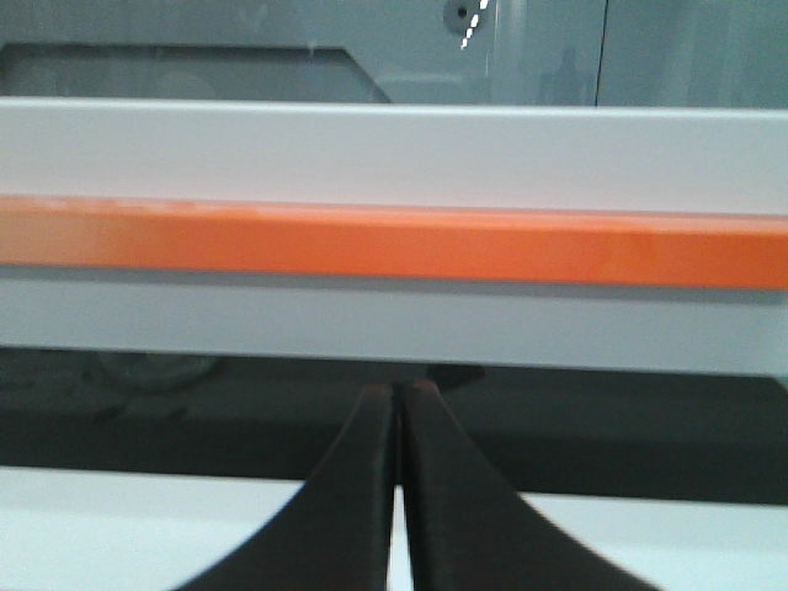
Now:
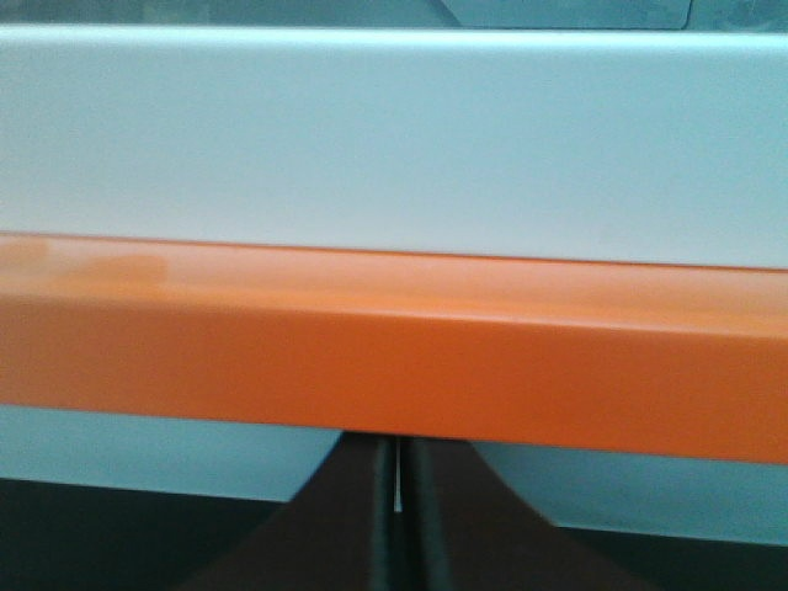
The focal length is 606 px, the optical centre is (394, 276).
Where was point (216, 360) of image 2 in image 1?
[279, 236]
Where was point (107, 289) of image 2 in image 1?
[232, 207]
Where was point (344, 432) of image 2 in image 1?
on the gripper
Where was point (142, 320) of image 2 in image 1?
[248, 219]
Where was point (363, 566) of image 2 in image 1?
on the gripper
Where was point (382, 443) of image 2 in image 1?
on the gripper
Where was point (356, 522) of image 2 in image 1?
on the gripper
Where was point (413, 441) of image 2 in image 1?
on the gripper
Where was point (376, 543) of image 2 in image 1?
on the gripper
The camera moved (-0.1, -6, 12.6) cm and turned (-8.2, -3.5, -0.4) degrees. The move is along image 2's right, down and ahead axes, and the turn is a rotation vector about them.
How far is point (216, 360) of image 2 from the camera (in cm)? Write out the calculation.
Match in image 1: (279, 236)
Lens distortion: small
With the camera's turn undone = (279, 236) rotated by (8.2, 3.5, 0.4) degrees = (316, 148)
Shift in y = 148 - 360 = -212 px
Pixels from centre = 148 - 276 = -128 px
Depth = (focal length × move down - pixels from centre × move ahead) / shift = (606 × (-6) - (-128) × 12.6) / (-212) = (-3636 - (-1612.8)) / (-212) = -2023.2 / (-212) = 9.5 cm
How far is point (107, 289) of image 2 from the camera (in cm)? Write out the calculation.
Match in image 1: (232, 207)
Lens distortion: small
With the camera's turn undone = (232, 207) rotated by (8.2, 3.5, 0.4) degrees = (268, 118)
Shift in y = 118 - 289 = -171 px
Pixels from centre = 118 - 276 = -158 px
Depth = (focal length × move down - pixels from centre × move ahead) / shift = (606 × (-6) - (-158) × 12.6) / (-171) = (-3636 - (-1990.8)) / (-171) = -1645.2 / (-171) = 9.6 cm
